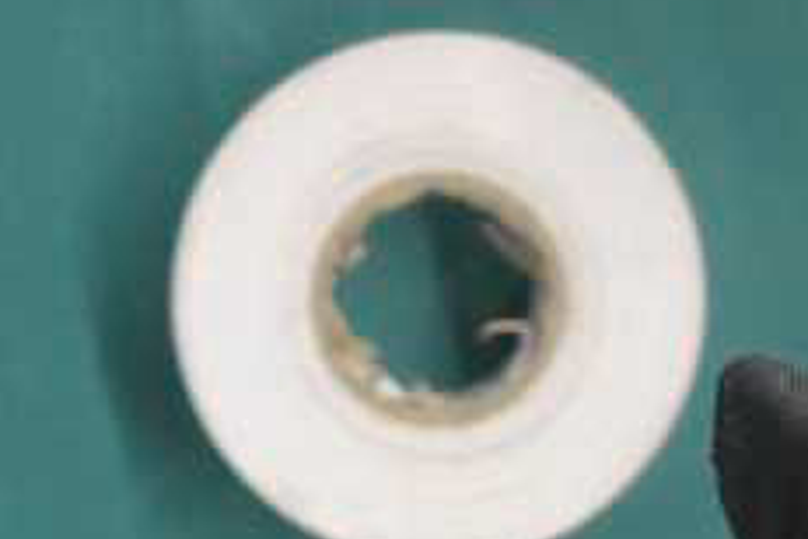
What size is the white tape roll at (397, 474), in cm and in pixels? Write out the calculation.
Actual size ≈ 7.7 cm
Edges: (251, 486), (627, 110)
Size in pixels = sqrt((627 - 251)^2 + (486 - 110)^2) = 532 px
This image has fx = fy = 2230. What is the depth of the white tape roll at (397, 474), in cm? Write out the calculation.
Depth = focal length * actual size / size in pixels = 2230 * 7.7 / 532 = 32.3 cm
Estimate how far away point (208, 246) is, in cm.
32.3
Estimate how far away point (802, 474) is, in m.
0.148
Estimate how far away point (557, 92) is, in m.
0.322
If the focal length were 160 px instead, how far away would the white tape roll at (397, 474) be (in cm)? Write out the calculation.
Depth = focal length * actual size / size in pixels = 160 * 7.7 / 532 = 2.3 cm
